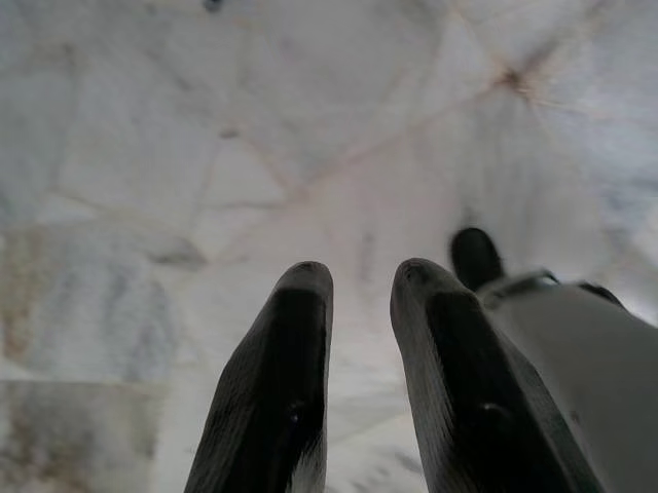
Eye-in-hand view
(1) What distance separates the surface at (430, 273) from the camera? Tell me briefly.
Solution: 88 millimetres.
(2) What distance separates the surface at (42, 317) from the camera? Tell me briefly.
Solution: 901 millimetres.
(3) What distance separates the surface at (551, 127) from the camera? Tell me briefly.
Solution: 632 millimetres.
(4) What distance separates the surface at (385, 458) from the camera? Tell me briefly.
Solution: 721 millimetres.
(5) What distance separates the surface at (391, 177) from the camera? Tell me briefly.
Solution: 690 millimetres.
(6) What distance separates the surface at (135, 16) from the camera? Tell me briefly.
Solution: 847 millimetres.
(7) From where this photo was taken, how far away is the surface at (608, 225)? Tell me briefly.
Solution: 621 millimetres or so.
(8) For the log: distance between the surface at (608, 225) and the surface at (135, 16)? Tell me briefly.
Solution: About 957 millimetres apart.
